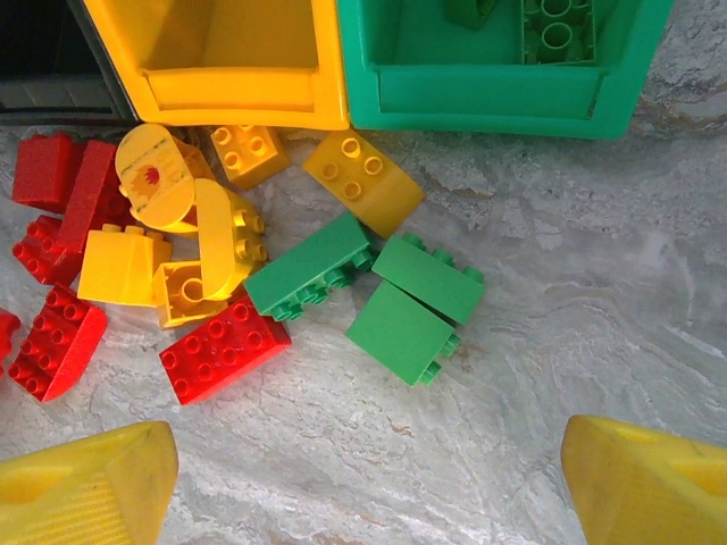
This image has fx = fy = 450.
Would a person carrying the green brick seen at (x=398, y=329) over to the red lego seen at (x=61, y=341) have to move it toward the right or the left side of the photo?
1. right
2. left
2.
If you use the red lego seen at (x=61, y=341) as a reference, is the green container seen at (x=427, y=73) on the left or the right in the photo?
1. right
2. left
1.
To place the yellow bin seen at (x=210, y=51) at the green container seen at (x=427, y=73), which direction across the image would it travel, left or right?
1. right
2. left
1.
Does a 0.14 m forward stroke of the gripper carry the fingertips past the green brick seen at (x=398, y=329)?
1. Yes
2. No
1.
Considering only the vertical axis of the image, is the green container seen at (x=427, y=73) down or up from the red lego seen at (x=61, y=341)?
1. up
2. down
1.
